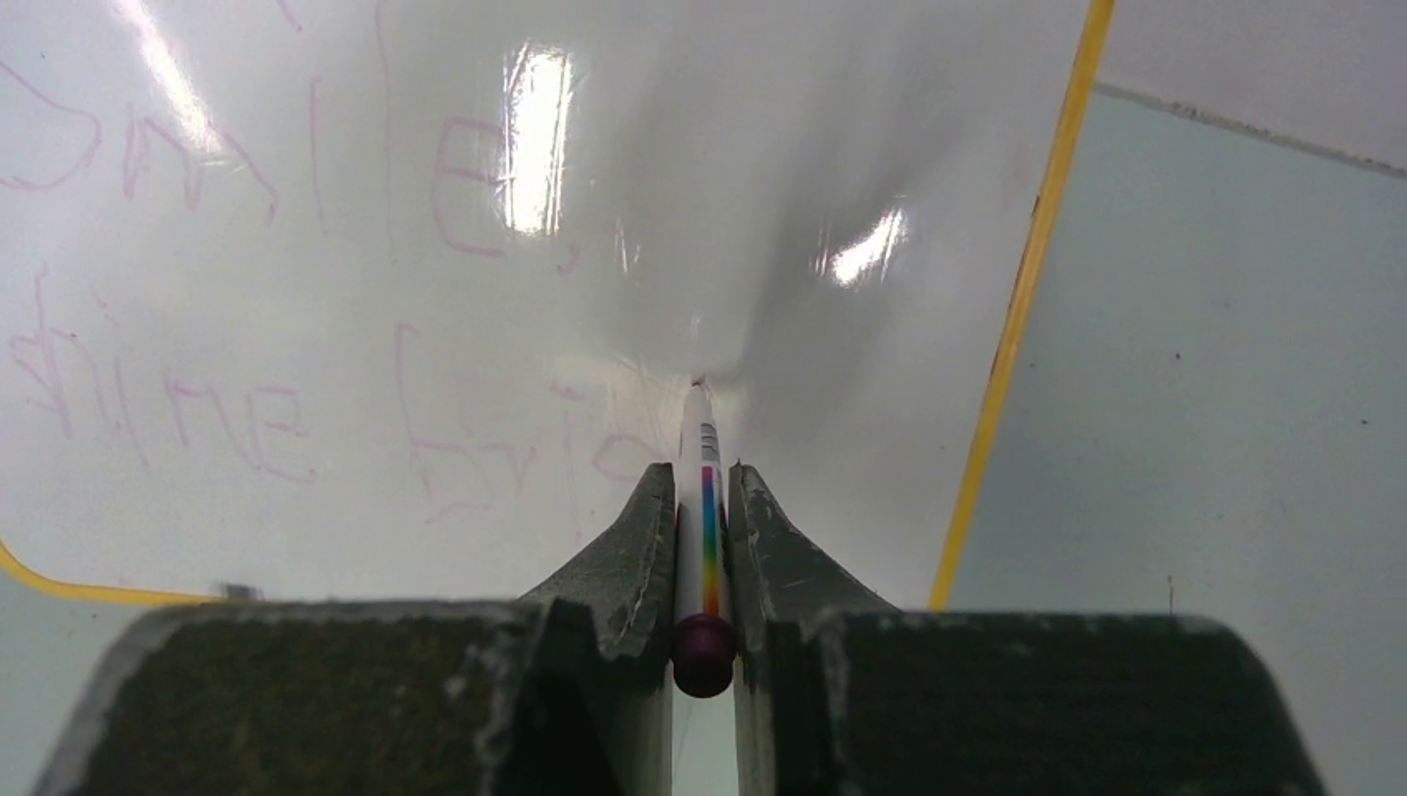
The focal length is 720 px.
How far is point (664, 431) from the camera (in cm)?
23.9
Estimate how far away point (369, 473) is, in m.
0.25
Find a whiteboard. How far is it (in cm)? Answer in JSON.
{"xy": [402, 228], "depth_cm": 21.4}
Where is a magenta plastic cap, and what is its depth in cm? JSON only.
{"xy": [705, 647], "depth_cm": 8.9}
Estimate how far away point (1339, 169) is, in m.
0.44
